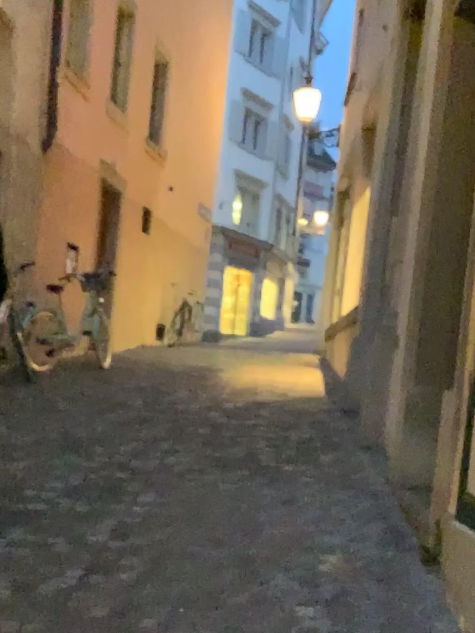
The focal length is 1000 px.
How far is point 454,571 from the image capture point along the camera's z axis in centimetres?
361

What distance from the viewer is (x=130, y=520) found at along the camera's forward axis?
15.0 ft

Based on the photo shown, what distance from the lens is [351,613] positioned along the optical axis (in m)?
3.57

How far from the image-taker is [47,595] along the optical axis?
3.59m

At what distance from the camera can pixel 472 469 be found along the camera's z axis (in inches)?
134
